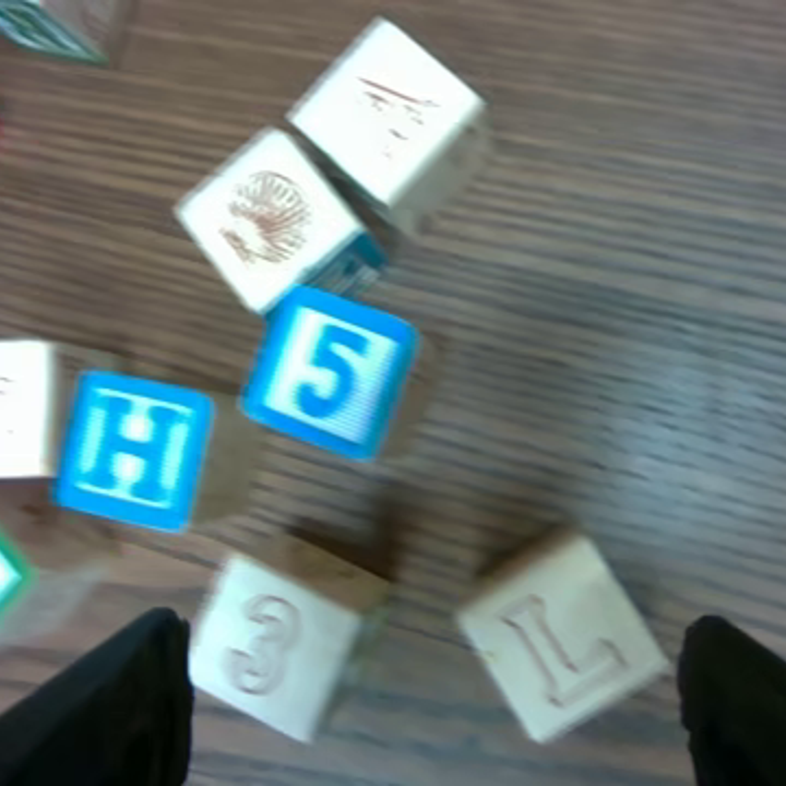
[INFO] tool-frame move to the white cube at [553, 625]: Right 1.9 cm, down 2.6 cm, forward 3.3 cm.
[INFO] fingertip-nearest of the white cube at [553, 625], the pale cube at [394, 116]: The white cube.
